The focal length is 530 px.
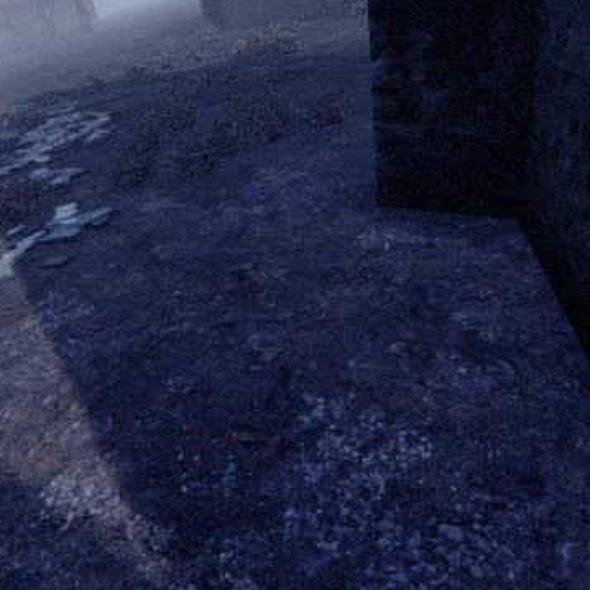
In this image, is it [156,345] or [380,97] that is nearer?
[156,345]

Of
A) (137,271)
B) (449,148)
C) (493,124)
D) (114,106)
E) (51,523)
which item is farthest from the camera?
(114,106)

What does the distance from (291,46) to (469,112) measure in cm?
1241

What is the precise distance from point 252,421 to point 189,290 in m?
1.92

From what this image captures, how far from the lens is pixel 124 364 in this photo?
3.87m

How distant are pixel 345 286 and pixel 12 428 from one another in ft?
8.89

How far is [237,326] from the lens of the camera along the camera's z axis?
13.3ft

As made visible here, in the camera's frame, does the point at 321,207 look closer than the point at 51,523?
No

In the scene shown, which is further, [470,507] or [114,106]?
[114,106]

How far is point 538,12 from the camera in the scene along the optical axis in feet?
12.8

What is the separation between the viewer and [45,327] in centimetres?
458

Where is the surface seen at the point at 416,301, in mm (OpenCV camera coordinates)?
(855, 75, 3941)

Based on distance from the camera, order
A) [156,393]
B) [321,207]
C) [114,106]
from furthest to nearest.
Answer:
[114,106] → [321,207] → [156,393]

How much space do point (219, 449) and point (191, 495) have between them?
0.34 metres

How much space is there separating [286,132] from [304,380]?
5946mm

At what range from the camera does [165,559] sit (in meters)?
2.36

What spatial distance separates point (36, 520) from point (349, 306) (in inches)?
101

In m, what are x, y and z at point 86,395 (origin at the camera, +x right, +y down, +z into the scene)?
(-1.52, 0.73, 3.60)

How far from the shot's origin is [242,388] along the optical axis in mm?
3395

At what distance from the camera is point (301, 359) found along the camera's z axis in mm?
3569

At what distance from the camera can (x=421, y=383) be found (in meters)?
3.18

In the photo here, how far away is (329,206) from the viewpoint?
576 centimetres

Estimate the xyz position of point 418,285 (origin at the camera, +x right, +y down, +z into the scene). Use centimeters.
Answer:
(90, -4, 413)
